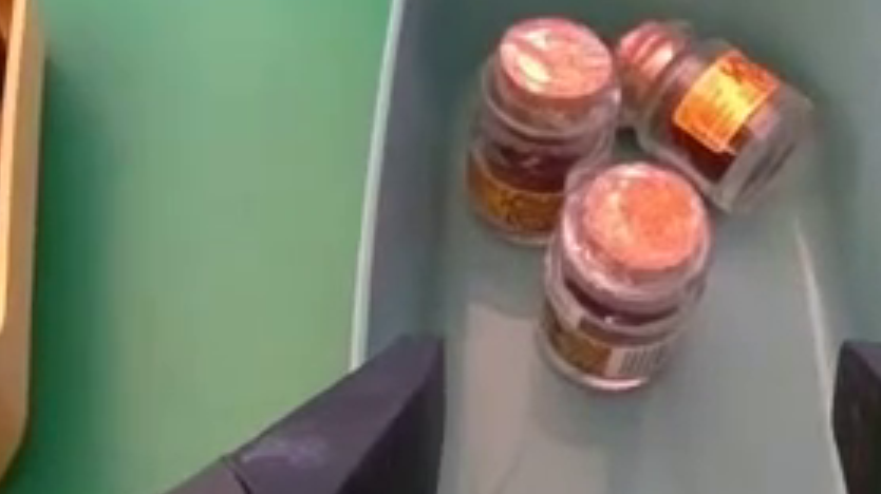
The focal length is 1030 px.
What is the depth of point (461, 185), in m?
0.31
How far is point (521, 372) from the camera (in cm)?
28.4
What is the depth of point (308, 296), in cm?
29.4
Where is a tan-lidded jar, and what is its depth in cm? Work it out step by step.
Pixel: (629, 248)
Edges: (549, 246), (696, 305)
Apparent size = sqrt((696 - 549)**2 + (305 - 246)**2) = 158 px
Real size ~ 3.9 cm
Depth = focal length * real size / apparent size = 1030 * 3.9 / 158 = 25.4 cm
